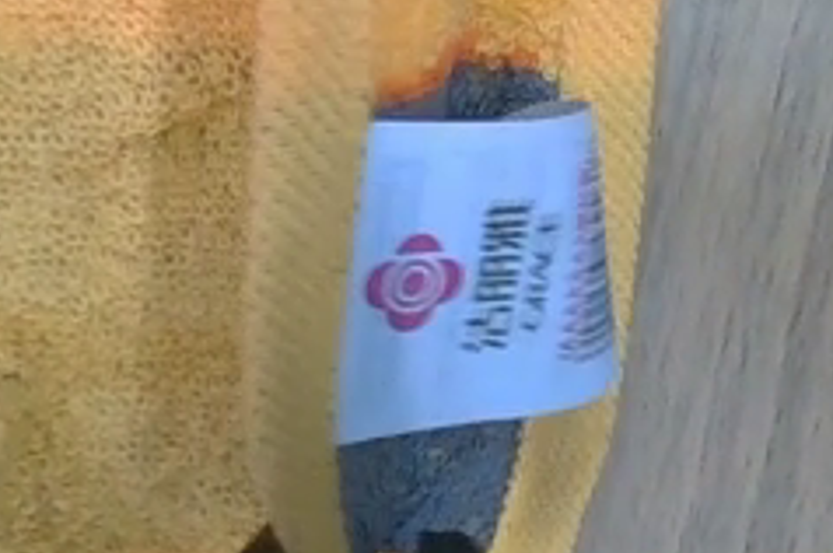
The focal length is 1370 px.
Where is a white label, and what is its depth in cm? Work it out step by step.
Position in the image: (477, 281)
Edges: (453, 122), (480, 425)
Apparent size = √((480 − 453)² + (425 − 122)²) = 304 px
Real size ≈ 3.1 cm
Depth = focal length × real size / apparent size = 1370 × 3.1 / 304 = 14.0 cm
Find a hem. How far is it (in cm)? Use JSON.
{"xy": [306, 243], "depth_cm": 12.7}
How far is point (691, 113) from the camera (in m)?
0.147
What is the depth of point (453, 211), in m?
0.132
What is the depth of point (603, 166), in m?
0.146
